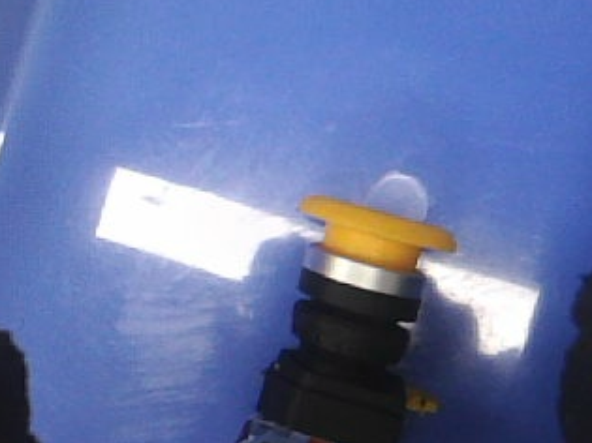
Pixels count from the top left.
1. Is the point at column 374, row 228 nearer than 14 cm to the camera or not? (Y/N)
N
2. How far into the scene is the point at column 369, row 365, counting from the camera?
21.7 cm
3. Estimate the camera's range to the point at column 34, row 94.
24.8 cm
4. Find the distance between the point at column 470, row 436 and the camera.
23.7 cm
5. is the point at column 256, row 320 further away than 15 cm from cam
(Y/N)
Y
